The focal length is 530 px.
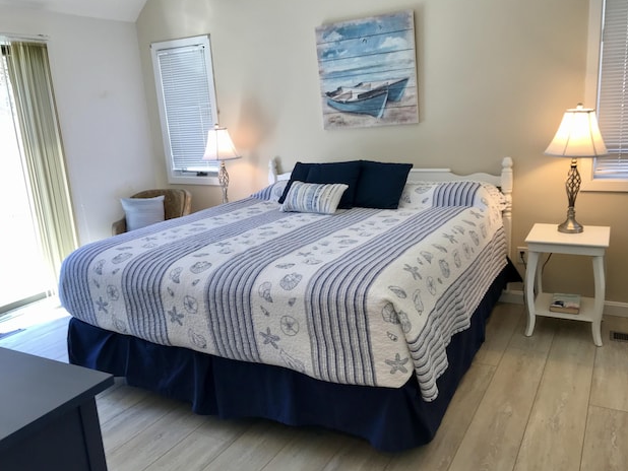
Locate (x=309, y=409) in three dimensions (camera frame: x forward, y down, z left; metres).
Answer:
(2.14, 0.71, 0.02)

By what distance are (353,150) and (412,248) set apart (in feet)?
5.60

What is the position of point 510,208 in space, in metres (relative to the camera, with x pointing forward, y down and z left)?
(3.41, -0.17, -1.27)

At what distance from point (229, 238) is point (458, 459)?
1540 millimetres

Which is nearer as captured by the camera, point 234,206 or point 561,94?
point 561,94

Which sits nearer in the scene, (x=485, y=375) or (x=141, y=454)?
(x=141, y=454)

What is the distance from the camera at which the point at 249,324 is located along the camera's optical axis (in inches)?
84.0

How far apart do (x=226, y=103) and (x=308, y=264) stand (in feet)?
8.48

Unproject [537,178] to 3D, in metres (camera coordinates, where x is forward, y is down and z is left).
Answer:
(3.32, -0.36, -1.41)

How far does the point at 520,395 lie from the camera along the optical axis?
243 cm

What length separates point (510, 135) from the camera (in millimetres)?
3351

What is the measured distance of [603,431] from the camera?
2.12m

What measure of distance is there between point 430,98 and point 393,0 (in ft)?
2.27

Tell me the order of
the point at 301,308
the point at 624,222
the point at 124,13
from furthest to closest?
the point at 124,13, the point at 624,222, the point at 301,308

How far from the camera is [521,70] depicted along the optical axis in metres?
3.23

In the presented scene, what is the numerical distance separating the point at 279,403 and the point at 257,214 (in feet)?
5.08

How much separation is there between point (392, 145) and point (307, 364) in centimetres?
217

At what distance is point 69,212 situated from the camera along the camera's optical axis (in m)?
4.19

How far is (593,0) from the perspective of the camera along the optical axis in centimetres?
295

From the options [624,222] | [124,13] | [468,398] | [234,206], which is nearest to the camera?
[468,398]

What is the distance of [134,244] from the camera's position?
2.80 m

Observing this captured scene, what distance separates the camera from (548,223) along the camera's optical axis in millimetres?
3335

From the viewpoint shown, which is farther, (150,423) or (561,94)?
(561,94)
